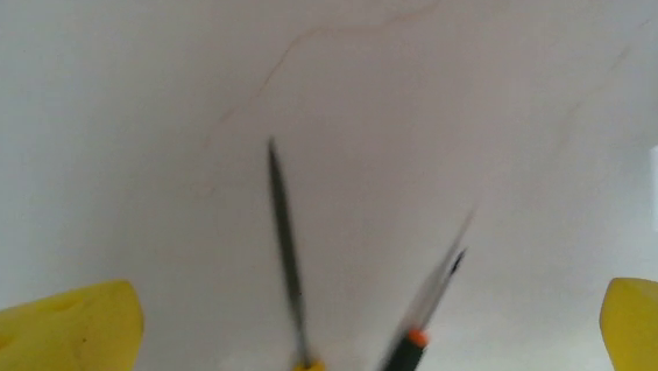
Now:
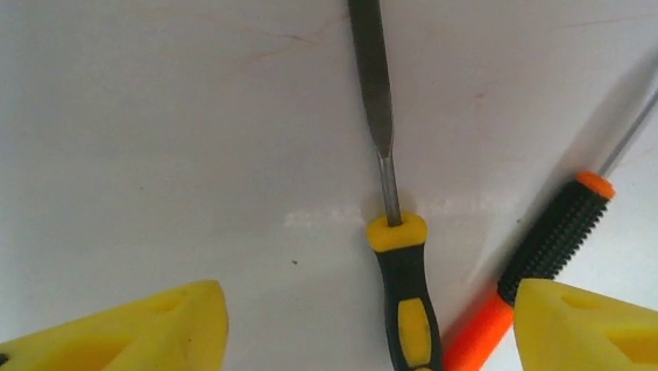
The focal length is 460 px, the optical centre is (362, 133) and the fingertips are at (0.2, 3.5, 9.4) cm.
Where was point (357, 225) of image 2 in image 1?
[286, 370]
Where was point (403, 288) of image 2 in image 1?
out of view
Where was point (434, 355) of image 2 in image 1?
out of view
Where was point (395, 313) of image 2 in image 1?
out of view
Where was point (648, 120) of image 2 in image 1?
[441, 300]
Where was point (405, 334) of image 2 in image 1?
out of view
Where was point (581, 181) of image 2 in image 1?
[410, 336]
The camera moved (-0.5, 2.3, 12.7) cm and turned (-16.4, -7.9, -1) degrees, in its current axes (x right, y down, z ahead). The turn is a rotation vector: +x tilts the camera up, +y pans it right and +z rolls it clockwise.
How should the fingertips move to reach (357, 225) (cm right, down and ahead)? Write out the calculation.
In image 1: (286, 370)
Lens distortion: small
Without the rotation = (286, 370) rotated by (16.4, 7.9, 1) degrees = (352, 219)
Parallax in y = 219 − 225 = -6 px, too small to triangulate
Depth ≈ 13.4 cm
Right of the camera = (x − centre x) × depth ÷ focal length = (357 − 362) × 13.4 ÷ 460 = -0.1 cm
Down from the camera = (y − centre y) × depth ÷ focal length = (225 − 133) × 13.4 ÷ 460 = 2.7 cm
Offset = (right, down, depth) − fingertips = (-0.1, 2.7, 13.4) − (0.2, 3.5, 9.4) = (-0.3, -0.8, 4.0) cm
Is that point where the fingertips would close? no
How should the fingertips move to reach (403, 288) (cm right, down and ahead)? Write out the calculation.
In image 1: out of view, so can't triangulate
Depth ≈ 13.1 cm
Right of the camera = (x − centre x) × depth ÷ focal length = (403 − 362) × 13.1 ÷ 460 = 1.2 cm
Down from the camera = (y − centre y) × depth ÷ focal length = (288 − 133) × 13.1 ÷ 460 = 4.4 cm
Offset = (right, down, depth) − fingertips = (1.2, 4.4, 13.1) − (0.2, 3.5, 9.4) = (1.0, 0.9, 3.7) cm
Is that point where the fingertips would close? no
